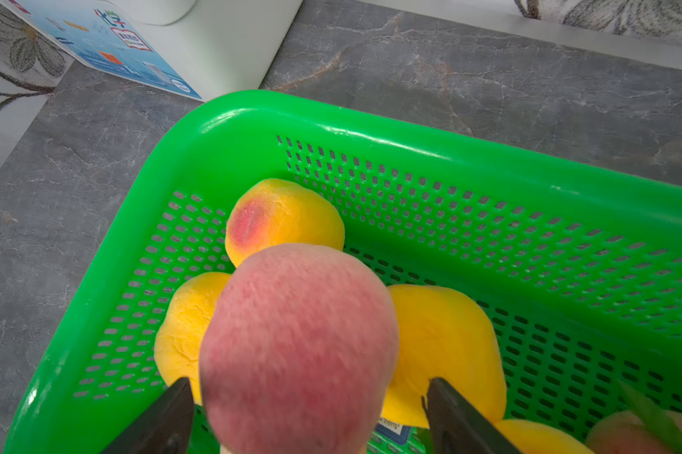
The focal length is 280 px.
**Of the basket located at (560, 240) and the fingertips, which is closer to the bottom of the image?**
The fingertips.

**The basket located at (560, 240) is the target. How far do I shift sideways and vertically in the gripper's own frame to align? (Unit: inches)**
4.6 in to the right, 1.2 in up.

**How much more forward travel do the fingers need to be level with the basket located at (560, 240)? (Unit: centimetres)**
5.1 cm.

